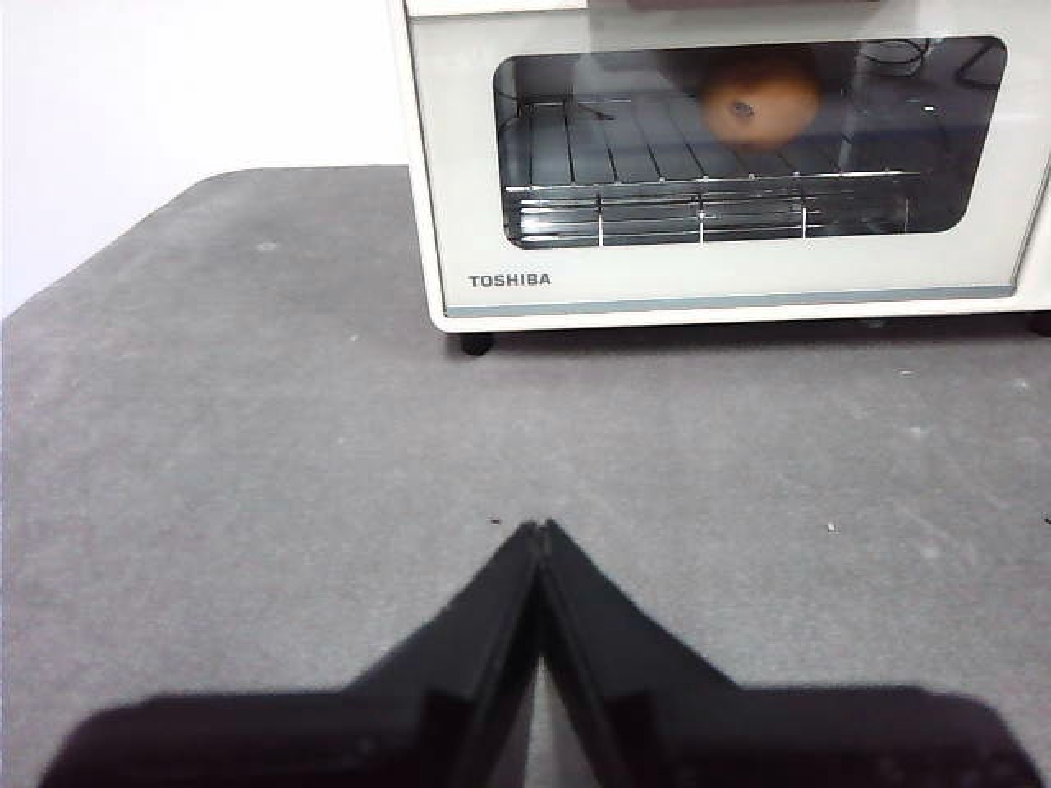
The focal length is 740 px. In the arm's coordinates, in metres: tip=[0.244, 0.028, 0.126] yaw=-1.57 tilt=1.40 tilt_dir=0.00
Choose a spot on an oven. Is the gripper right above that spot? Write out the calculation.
Oven: at (725, 247)
Going straight down, the gripper lands: below the image
Offset right in the image ≈ 0.091 m
Offset up in the image ≈ 0.264 m
Image right, in the arm's axes = (cos(yaw), sin(yaw)) = (cos(-1.57), sin(-1.57)) = (0.001, -1.000)
Image up, in the arm's axes = (-sin(yaw), cos(yaw)) = (1.000, 0.001)
Move = offset right * image right + offset up * image up = 0.091 * (0.001, -1.000) + 0.264 * (1.000, 0.001) = (0.264, -0.091) m
Goal = tip + move = (0.244, 0.028) + (0.264, -0.091) = (0.508, -0.063) m
Distance to move = sqrt(0.264^2 + (-0.091)^2) = 0.279 m
Lined up (within 0.02 m)? 0.279 >= 0.02, so no
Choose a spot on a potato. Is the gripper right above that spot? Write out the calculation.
Potato: at (761, 100)
Going straight down, the gripper lands: below the image
Offset right in the image ≈ 0.099 m
Offset up in the image ≈ 0.260 m
Image right, in the arm's axes = (cos(yaw), sin(yaw)) = (cos(-1.57), sin(-1.57)) = (0.001, -1.000)
Image up, in the arm's axes = (-sin(yaw), cos(yaw)) = (1.000, 0.001)
Move = offset right * image right + offset up * image up = 0.099 * (0.001, -1.000) + 0.260 * (1.000, 0.001) = (0.260, -0.099) m
Goal = tip + move = (0.244, 0.028) + (0.260, -0.099) = (0.504, -0.071) m
Distance to move = sqrt(0.260^2 + (-0.099)^2) = 0.278 m
Lined up (within 0.02 m)? 0.278 >= 0.02, so no
